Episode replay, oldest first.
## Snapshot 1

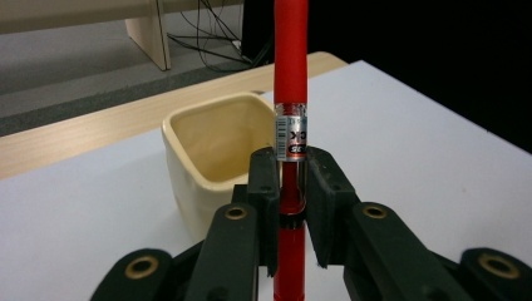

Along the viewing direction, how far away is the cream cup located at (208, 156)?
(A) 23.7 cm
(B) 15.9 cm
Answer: (A) 23.7 cm
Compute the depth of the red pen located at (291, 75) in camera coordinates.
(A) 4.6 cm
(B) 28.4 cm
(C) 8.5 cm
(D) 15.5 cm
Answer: (C) 8.5 cm
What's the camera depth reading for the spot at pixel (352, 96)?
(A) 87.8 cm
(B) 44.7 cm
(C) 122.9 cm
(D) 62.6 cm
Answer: (B) 44.7 cm
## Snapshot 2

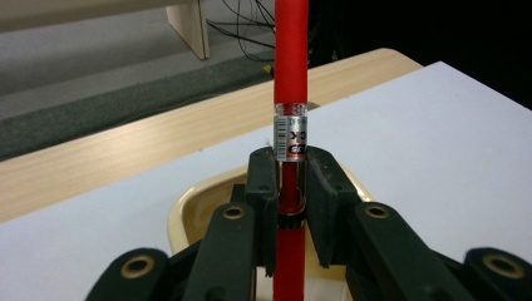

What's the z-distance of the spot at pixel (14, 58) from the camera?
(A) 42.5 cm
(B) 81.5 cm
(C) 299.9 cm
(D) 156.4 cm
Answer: (D) 156.4 cm
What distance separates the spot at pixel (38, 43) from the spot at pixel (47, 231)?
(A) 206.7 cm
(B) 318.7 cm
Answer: (A) 206.7 cm
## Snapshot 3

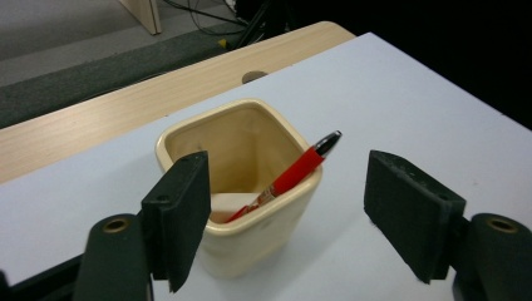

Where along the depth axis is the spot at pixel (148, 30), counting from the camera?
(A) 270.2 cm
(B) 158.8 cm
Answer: (B) 158.8 cm
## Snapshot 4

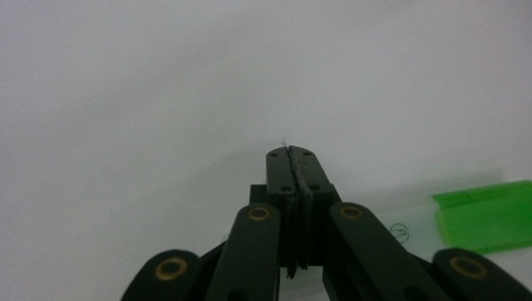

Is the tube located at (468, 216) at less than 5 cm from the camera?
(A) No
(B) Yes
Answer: (A) No
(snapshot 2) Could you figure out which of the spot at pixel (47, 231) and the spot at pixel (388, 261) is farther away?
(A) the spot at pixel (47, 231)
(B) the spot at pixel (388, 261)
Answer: (A) the spot at pixel (47, 231)
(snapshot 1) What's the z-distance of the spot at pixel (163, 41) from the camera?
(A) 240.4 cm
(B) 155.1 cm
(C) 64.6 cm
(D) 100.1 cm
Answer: (B) 155.1 cm
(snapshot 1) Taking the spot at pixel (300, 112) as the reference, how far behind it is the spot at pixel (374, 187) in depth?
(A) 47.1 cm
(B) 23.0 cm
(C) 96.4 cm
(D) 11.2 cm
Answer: (B) 23.0 cm
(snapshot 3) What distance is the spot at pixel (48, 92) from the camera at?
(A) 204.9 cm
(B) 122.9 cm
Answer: (B) 122.9 cm
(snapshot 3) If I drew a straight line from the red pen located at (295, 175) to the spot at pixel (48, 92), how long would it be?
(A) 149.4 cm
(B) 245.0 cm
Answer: (A) 149.4 cm
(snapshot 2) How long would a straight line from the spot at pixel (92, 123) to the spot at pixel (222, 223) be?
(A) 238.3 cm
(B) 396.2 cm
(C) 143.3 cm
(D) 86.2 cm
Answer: (C) 143.3 cm
